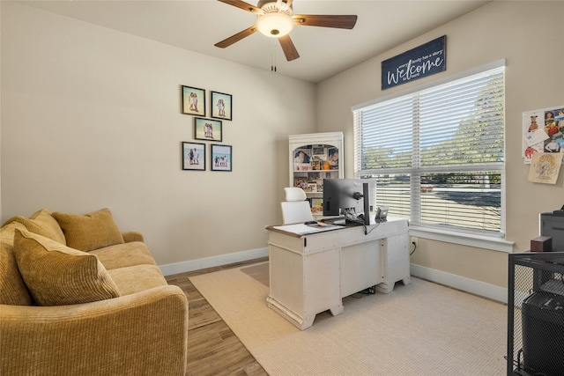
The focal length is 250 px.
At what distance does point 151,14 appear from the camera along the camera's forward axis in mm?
2674

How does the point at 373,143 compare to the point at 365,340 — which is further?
the point at 373,143

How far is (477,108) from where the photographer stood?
2688 millimetres

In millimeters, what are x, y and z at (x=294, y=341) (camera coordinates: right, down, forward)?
(97, 1166, 1901)

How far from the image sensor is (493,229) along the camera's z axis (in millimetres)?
2602

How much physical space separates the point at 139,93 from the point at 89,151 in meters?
0.91

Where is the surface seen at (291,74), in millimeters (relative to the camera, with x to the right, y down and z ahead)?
(158, -1945, 4277)

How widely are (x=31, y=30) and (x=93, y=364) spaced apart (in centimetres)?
334

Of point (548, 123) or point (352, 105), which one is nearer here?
point (548, 123)

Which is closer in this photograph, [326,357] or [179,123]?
[326,357]

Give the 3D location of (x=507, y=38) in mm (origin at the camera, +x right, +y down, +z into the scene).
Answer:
(2183, -1452, 2424)

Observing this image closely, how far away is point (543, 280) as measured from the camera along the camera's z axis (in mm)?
1240

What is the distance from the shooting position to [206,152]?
360 cm

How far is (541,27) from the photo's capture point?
222cm

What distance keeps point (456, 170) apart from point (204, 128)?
3236mm

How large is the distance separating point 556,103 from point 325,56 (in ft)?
8.39

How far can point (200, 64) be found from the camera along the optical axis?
3.53 m

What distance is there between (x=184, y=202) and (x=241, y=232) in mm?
1001

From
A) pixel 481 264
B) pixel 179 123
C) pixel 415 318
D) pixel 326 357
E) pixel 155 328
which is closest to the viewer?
pixel 155 328

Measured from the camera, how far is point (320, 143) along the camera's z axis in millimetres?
4047

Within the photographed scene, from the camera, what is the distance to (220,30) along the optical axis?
296cm

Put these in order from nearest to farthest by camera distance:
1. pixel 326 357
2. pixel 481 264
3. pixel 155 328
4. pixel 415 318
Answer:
pixel 155 328 < pixel 326 357 < pixel 415 318 < pixel 481 264

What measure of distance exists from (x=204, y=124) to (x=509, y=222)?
3715mm
